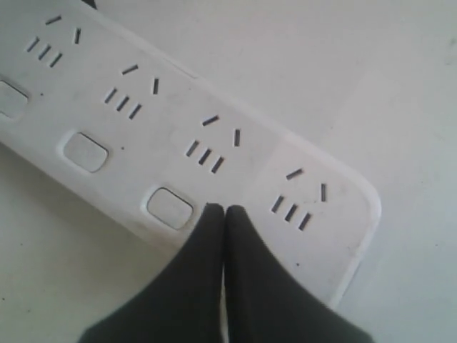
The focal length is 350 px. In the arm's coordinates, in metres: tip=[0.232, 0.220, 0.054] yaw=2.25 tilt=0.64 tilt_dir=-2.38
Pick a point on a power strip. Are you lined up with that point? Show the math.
Power strip: pixel (101, 110)
Where the gripper would land if lowered straight down: (230, 254)
Gap right in the image ~ -0.051 m
Gap up in the image ~ 0.056 m
Image right, in the arm's axes = (cos(yaw), sin(yaw)) = (cos(2.25), sin(2.25)) = (-0.628, 0.778)
Image up, in the arm's axes = (-sin(yaw), cos(yaw)) = (-0.778, -0.628)
Move = gap right * image right + gap up * image up = -0.051 * (-0.628, 0.778) + 0.056 * (-0.778, -0.628) = (-0.012, -0.075) m
Goal = tip + move = (0.232, 0.220) + (-0.012, -0.075) = (0.220, 0.145) m
Distance to move = sqrt((-0.012)**2 + (-0.075)**2) = 0.076 m
Lined up (within 0.02 m)? 0.076 >= 0.02, so no
